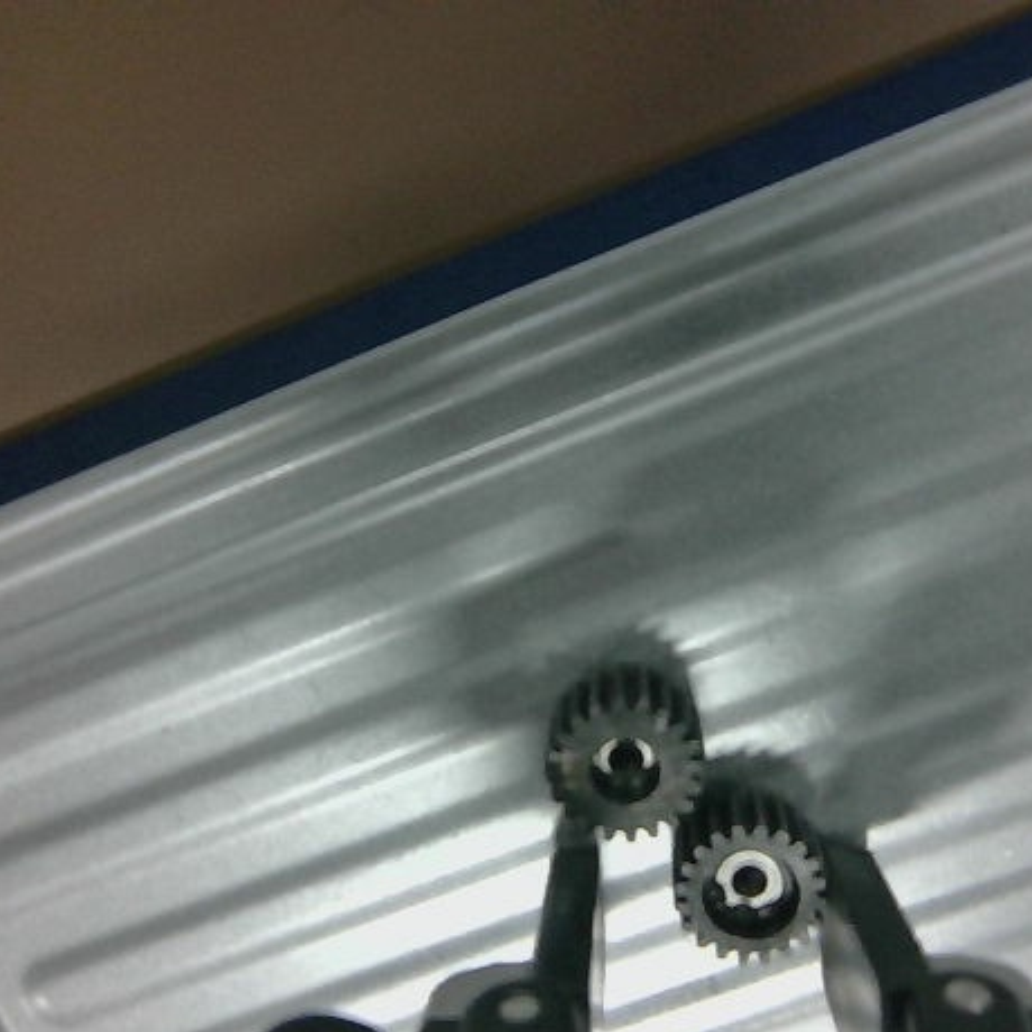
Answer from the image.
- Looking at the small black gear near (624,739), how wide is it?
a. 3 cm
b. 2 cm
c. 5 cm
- b. 2 cm
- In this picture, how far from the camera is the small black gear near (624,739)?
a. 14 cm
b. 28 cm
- a. 14 cm
